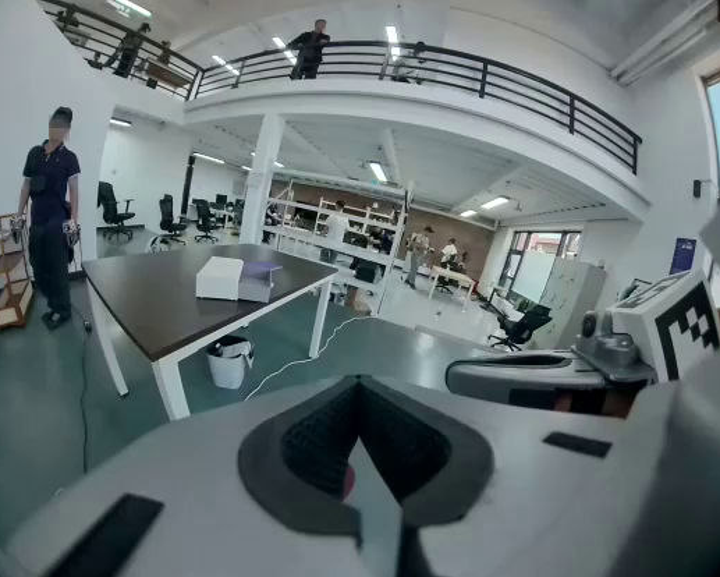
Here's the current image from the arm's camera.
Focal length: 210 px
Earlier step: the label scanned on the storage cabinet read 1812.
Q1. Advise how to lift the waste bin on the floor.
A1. Grip its rim and keep it upright

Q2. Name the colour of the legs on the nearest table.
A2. White

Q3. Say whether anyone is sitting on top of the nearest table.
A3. No, nobody is sitting on the nearest table.

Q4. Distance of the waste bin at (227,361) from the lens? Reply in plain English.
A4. About 106 cm from the camera.

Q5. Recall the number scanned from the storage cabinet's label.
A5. 1812

